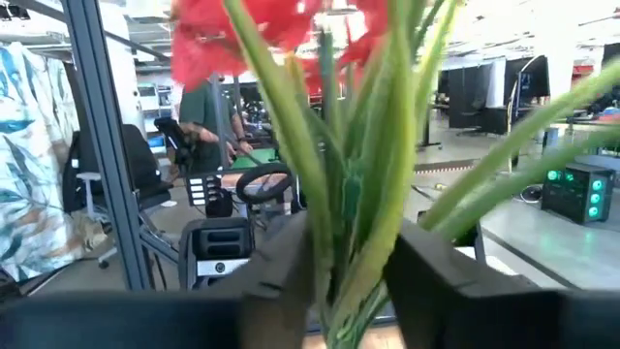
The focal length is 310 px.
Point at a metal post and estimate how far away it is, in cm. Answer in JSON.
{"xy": [102, 145], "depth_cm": 47.3}
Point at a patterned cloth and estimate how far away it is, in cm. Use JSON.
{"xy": [28, 166], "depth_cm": 243.1}
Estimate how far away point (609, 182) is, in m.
2.622
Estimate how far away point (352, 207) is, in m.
0.094
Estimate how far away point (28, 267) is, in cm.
245.0
